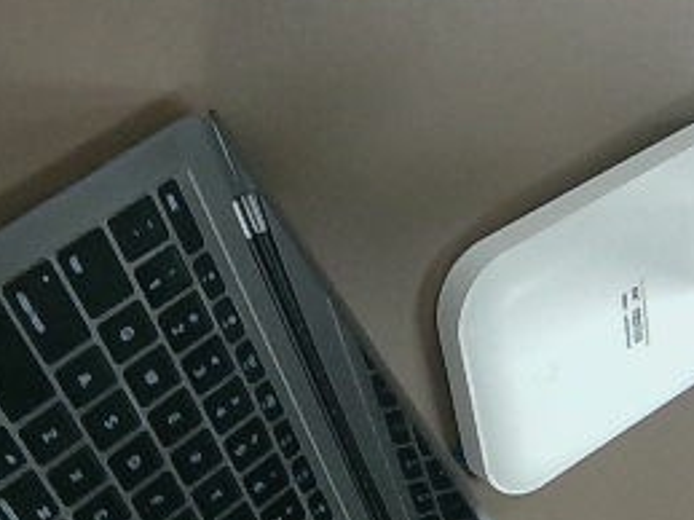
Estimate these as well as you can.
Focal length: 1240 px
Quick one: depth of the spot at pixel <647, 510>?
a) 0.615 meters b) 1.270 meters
a
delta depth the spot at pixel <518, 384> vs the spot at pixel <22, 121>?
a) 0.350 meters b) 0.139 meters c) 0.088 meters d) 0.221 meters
b
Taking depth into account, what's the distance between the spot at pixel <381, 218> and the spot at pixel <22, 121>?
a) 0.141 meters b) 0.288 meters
a
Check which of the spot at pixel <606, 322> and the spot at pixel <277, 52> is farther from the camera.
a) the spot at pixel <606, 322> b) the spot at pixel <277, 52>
a
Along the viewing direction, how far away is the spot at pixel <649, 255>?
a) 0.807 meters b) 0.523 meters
b
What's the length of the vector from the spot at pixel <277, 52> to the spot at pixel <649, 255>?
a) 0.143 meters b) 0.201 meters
b
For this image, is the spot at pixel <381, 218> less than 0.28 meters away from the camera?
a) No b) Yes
a
